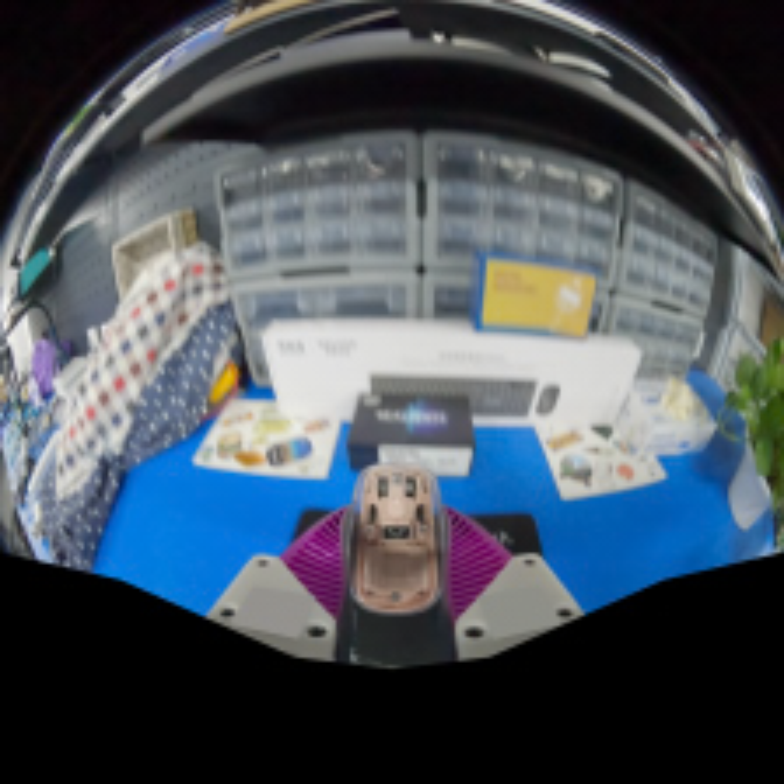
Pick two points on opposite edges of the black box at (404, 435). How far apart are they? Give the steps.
Physical span ≈ 13.8 cm
Opposite edges: (351, 435), (470, 435)
Span in the image = 470 - 351 = 119 px
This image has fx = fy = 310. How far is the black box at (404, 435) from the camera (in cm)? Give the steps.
Distance from the camera = focal length · physical span / span in the image = 310 · 13.8 / 119 = 35.9 cm
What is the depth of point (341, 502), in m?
0.331
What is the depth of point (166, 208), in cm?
45.3
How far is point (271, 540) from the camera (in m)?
0.284
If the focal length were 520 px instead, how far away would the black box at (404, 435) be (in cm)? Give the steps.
Distance from the camera = focal length · physical span / span in the image = 520 · 13.8 / 119 = 60.3 cm
